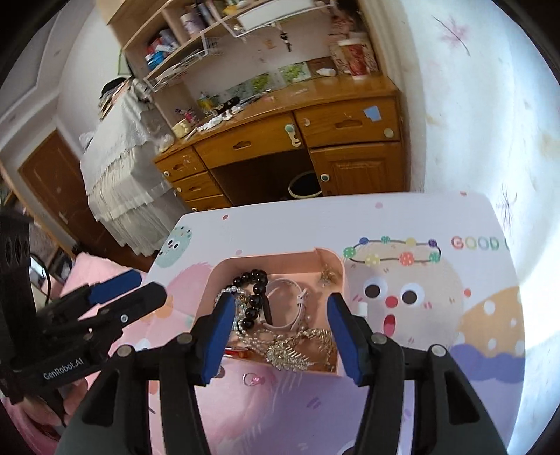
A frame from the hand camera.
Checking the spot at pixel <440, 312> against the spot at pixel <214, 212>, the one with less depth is the spot at pixel <440, 312>.
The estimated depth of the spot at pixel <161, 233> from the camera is 144.6 cm.
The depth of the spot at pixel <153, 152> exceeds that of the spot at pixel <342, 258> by 77.2 cm.
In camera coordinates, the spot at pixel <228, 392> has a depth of 20.5 cm.
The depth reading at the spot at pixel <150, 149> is 102.4 cm.
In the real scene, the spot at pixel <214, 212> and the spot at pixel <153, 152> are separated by 97.4 cm, point to point.
